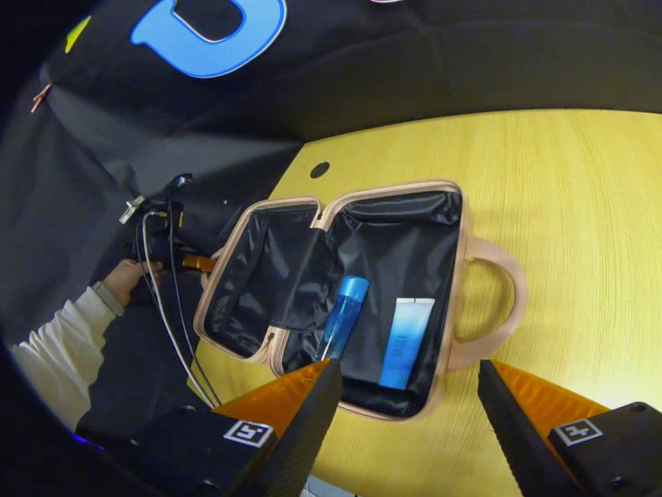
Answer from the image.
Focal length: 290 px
Input: how far apart pixel (x=574, y=97) and pixel (x=393, y=223)
Measure in centimeters. Number only.
Output: 41.5
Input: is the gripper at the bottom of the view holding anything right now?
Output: no, nothing between its fingers
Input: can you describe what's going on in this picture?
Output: an open case with a black lining and pinkish trim sits on a light wooden table, with a blue bottle and a blue and white tube inside. a person's hand is at the left holding a dark device with cables, next to the case's lid. black fabric hangs behind the table, and two black and orange gripper fingers show at the bottom.
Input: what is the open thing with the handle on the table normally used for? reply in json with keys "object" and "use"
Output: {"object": "small carry case", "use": "storing and carrying small items like toiletries"}
Input: Work out how far the blue tube @ (x=407, y=340) is from the blue bottle @ (x=344, y=315). Measure in centimeters. Number only.
Output: 9.6
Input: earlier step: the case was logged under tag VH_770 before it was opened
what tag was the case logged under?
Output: the case was logged under tag VH_770.
Input: Pixel (x=581, y=199) or pixel (x=224, y=91), which one's closer?
Output: pixel (x=581, y=199)
Input: which is deeper the blue bottle @ (x=344, y=315) or the blue tube @ (x=407, y=340)
Output: blue bottle
